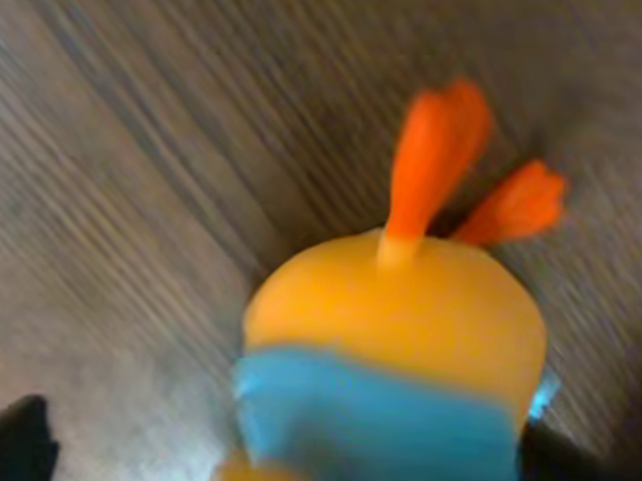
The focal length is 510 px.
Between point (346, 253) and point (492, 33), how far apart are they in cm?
5.0

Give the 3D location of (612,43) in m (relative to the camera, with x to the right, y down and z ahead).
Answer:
(0.055, -0.038, 0.104)

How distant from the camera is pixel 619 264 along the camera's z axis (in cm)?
11.7

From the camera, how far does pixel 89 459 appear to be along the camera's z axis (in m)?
0.115

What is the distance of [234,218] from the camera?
10.4cm

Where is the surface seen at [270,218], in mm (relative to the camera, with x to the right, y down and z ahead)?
(-11, -5, 105)

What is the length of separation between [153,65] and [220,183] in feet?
0.084

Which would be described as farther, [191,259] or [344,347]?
[191,259]

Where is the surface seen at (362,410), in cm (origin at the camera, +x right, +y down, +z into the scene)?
(0.6, 2.5, 7.7)

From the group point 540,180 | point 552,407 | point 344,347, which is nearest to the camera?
point 344,347

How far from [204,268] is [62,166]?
0.035 m

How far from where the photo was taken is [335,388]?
0.261 feet

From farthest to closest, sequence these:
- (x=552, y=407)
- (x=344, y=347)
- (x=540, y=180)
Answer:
(x=552, y=407) → (x=540, y=180) → (x=344, y=347)

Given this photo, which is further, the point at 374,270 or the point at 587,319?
the point at 587,319

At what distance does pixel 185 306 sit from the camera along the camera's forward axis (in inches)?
4.24

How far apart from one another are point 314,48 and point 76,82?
0.046 m

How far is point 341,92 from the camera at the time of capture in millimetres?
100

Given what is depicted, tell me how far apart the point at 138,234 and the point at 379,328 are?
5.3 centimetres

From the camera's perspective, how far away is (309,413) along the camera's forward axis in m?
0.080

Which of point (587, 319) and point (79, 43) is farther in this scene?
point (587, 319)

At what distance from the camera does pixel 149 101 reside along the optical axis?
3.75 inches

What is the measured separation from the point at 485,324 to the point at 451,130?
1.54 inches

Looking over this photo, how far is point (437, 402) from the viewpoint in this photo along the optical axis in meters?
0.077
